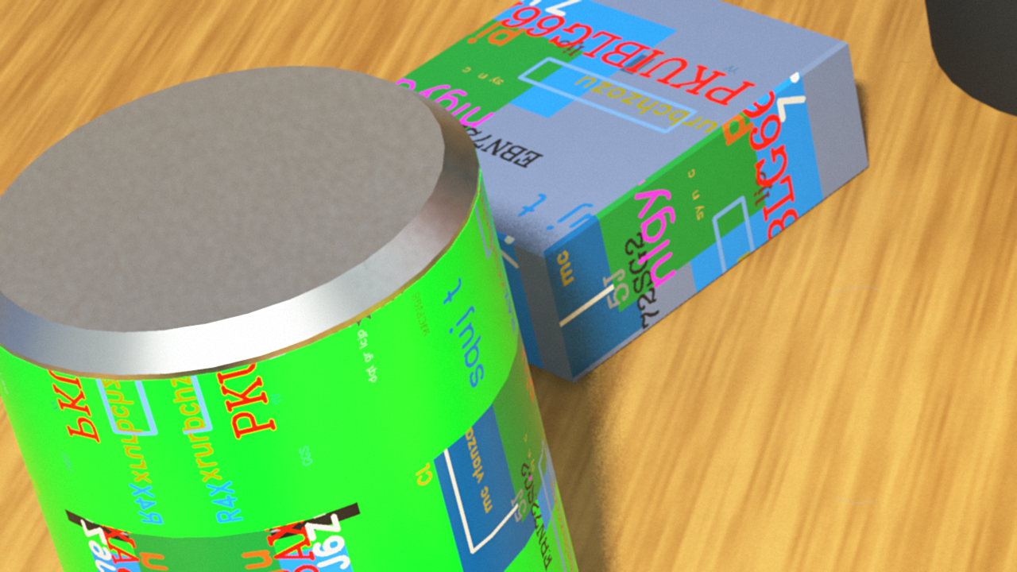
the box at (640, 153) distance from lens = 59.7 cm
3D distance between the box at (640, 153) and point (138, 44) = 17.5 cm
point (394, 278) z-depth = 43.6 cm
point (536, 309) range from camera = 58.8 cm
point (226, 271) ↔ point (536, 309) distance = 15.4 cm
point (226, 271) camera depth = 44.0 cm
which nearer point (451, 104) vs point (138, 44) = Point (451, 104)
depth at point (218, 79) = 48.4 cm
